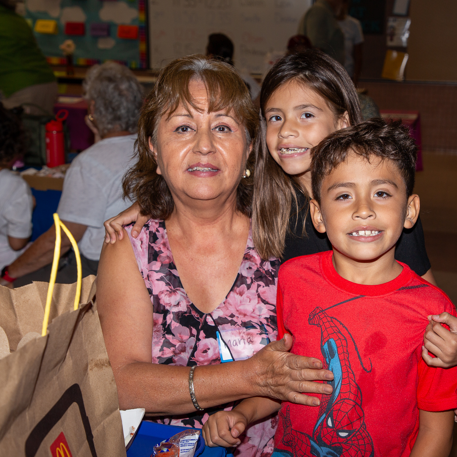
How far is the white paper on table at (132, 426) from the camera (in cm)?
103.3
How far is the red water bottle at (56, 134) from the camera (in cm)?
338.1
